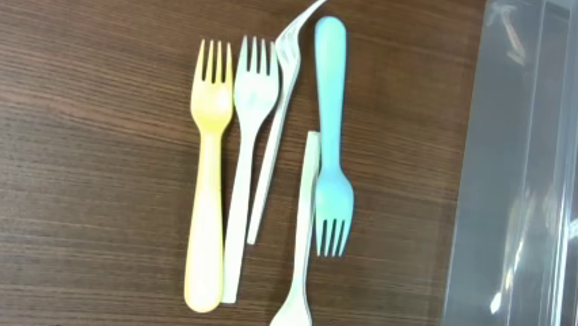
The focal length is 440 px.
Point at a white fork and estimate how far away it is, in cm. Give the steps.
Location: (257, 78)
Endpoints: (242, 260), (260, 41)
Size in the image = √((260 - 242)² + (260 - 41)²) = 220 px
Actual size ≈ 14.0 cm
Distance from the camera = focal length · actual size / size in the image = 440 · 14.0 / 220 = 28.0 cm
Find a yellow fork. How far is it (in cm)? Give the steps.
Location: (212, 83)
Endpoints: (204, 312), (214, 50)
Size in the image = √((214 - 204)² + (312 - 50)²) = 262 px
Actual size ≈ 16.0 cm
Distance from the camera = focal length · actual size / size in the image = 440 · 16.0 / 262 = 26.9 cm
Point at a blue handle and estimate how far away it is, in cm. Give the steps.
Location: (330, 41)
Endpoints: (330, 16), (330, 166)
Size in the image = 166 - 16 = 150 px
Actual size ≈ 10.1 cm
Distance from the camera = focal length · actual size / size in the image = 440 · 10.1 / 150 = 29.6 cm
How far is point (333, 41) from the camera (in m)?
0.292
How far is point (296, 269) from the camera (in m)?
0.269
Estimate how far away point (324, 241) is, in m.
0.278
